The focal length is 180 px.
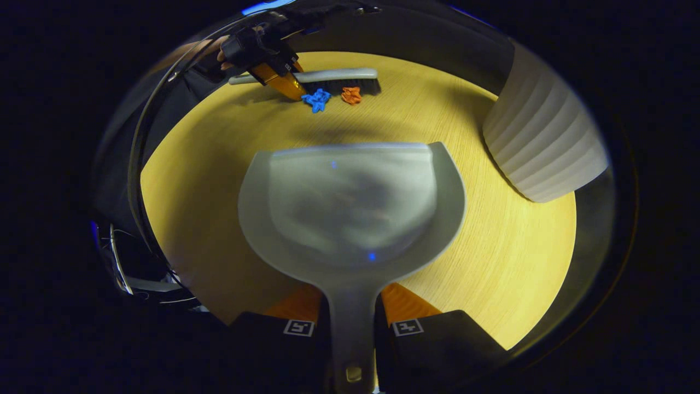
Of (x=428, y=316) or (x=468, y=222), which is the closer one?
(x=428, y=316)

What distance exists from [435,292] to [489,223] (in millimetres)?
109

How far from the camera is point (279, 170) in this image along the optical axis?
0.18m

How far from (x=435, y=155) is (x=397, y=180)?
0.05m

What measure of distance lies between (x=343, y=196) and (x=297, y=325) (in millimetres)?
131

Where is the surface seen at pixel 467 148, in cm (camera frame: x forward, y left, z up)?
(19.5, -16.4, 8.5)

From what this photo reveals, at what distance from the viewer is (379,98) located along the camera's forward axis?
237 millimetres

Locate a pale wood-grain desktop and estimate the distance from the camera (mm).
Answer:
[491, 263], 141 mm

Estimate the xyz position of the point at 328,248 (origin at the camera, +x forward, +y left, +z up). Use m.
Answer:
(0.155, 0.021, -0.049)

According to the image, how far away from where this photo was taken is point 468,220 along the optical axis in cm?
16.2

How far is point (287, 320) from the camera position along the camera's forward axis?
66 mm

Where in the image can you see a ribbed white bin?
(541, 148)

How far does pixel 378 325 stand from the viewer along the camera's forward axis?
71 millimetres

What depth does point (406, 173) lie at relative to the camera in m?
0.17

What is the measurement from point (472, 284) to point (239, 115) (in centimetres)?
48.2

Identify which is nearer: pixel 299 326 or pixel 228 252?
pixel 299 326

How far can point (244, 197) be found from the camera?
0.471 ft

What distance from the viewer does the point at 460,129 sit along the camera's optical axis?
0.21 meters
